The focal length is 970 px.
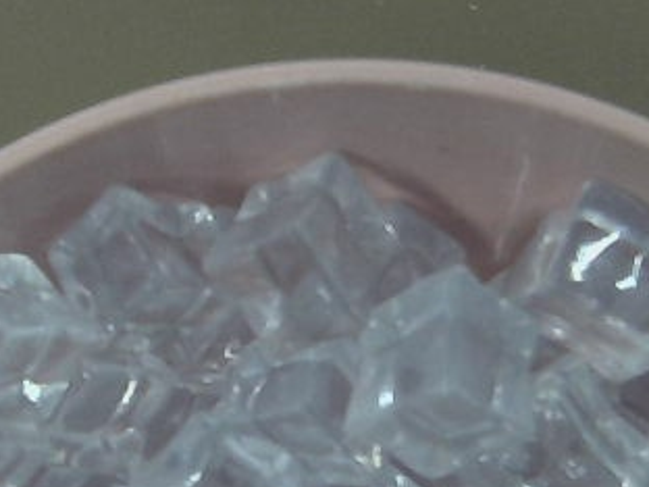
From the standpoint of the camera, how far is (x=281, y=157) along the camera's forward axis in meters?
0.15

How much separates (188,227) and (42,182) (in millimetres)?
27

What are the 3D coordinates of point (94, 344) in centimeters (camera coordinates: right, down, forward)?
(-3.7, 1.6, 15.2)

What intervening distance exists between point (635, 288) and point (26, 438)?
0.10 m

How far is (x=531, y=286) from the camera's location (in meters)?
0.15

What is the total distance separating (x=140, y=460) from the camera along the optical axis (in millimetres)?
160

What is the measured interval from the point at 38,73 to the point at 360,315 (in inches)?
4.77

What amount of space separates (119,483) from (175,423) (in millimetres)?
14

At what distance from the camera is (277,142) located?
0.492 feet

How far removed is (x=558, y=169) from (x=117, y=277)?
0.229ft

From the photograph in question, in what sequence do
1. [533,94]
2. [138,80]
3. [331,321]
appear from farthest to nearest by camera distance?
[138,80] > [331,321] > [533,94]

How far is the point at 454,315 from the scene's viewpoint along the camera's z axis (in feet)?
0.49

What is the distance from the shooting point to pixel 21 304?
0.15 meters

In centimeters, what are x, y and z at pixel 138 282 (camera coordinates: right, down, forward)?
(-3.0, 0.6, 15.4)

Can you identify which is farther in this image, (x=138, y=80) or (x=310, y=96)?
(x=138, y=80)

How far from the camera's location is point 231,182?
0.511 ft

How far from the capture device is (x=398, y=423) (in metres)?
0.15

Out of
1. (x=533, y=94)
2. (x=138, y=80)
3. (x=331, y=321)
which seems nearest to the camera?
(x=533, y=94)

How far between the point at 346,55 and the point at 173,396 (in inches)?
4.34

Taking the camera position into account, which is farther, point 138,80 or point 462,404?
point 138,80

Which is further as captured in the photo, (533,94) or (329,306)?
(329,306)

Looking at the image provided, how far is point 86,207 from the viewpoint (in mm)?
148

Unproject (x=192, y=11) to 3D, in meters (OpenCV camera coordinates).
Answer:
(-0.032, -0.056, 0.239)
